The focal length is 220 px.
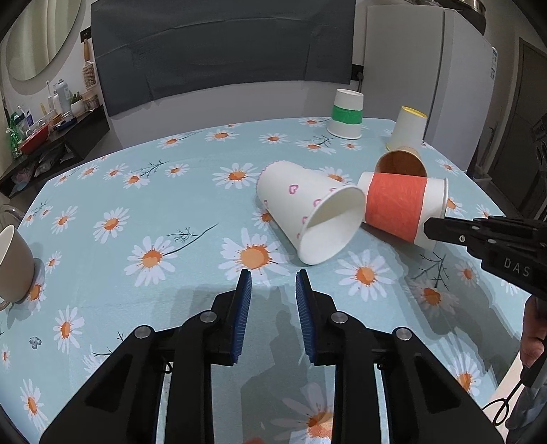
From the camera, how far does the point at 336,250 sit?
19.9 centimetres

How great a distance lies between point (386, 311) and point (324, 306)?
109mm

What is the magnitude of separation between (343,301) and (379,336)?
0.332 ft

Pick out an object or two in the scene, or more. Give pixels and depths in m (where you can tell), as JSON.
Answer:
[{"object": "daisy tablecloth", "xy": [149, 218], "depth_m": 0.231}, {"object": "fridge", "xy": [432, 73]}, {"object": "beige mug", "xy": [9, 264]}]

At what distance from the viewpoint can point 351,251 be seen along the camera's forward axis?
202 millimetres

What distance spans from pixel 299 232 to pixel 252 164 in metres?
0.185

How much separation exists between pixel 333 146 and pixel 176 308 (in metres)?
0.343

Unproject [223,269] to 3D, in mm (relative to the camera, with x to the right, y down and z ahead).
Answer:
(-44, 42, 187)

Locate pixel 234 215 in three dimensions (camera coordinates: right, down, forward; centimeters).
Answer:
(-4.2, -0.8, 23.5)

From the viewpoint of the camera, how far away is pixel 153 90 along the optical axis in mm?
687

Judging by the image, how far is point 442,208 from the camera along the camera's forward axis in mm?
141

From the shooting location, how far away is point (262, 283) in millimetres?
178

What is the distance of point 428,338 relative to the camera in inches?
5.20

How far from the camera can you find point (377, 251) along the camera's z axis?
0.201m

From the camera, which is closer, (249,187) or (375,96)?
(249,187)

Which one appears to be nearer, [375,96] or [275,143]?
[275,143]

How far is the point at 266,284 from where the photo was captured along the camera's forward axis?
0.177 meters

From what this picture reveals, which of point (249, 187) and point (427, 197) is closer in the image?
point (427, 197)
